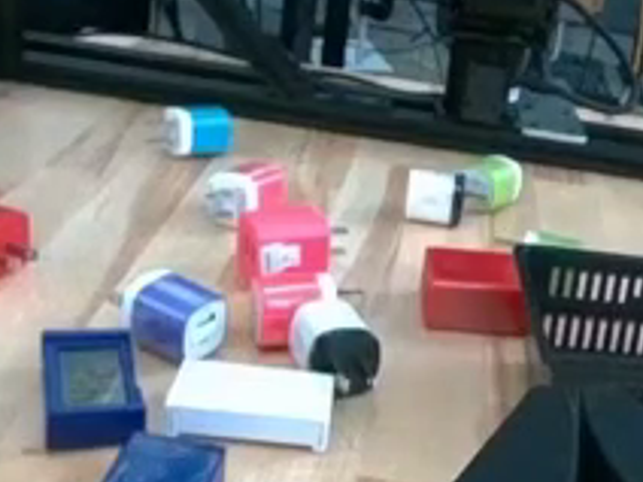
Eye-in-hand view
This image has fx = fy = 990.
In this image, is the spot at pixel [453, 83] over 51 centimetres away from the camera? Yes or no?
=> yes
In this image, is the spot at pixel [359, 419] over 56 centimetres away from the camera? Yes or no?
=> no
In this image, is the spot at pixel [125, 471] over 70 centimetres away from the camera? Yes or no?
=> no
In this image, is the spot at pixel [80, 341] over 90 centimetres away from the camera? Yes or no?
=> no
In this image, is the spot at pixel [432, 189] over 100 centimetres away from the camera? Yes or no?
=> no
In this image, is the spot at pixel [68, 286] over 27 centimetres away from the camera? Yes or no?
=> yes
